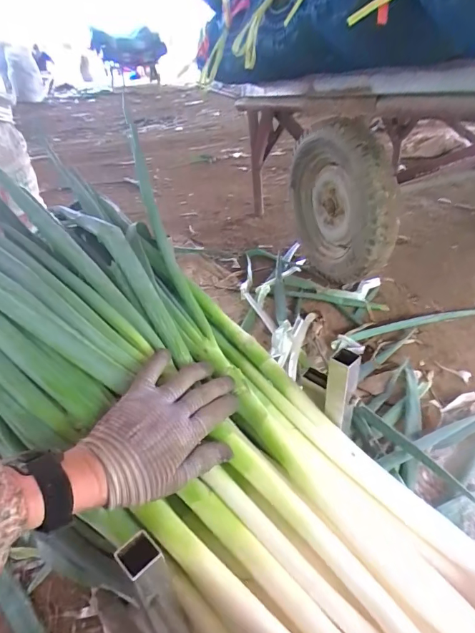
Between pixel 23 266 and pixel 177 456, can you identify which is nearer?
pixel 177 456

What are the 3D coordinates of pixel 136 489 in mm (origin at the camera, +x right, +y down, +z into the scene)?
(-86, 149, 348)

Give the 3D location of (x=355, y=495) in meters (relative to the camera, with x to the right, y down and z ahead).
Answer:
(0.126, 0.192, 0.432)

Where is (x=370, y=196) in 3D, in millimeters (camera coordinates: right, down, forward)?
(336, -302, 1026)

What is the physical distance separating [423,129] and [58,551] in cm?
265.1

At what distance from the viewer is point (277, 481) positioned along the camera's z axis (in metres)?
0.400

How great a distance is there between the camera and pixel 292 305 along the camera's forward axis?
1266 mm

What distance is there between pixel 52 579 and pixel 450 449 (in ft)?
2.503

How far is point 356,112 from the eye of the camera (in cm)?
108.1

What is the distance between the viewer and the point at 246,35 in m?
1.055

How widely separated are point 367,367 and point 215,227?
3.590 ft

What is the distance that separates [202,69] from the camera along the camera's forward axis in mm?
1409

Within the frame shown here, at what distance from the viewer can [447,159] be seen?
3.270 feet

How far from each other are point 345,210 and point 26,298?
95.5 centimetres

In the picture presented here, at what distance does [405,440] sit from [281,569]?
525 mm

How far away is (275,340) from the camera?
1.088 meters

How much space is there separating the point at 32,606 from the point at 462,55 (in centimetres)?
123.2

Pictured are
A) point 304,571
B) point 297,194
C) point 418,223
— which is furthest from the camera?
point 418,223

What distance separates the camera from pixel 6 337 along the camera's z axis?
0.434 meters

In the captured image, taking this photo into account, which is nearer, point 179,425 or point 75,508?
point 75,508

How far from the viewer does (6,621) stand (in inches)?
24.33

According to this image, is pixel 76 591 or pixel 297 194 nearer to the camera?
pixel 76 591

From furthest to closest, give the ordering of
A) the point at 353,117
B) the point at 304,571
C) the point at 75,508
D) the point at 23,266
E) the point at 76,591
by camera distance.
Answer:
the point at 353,117, the point at 76,591, the point at 23,266, the point at 304,571, the point at 75,508
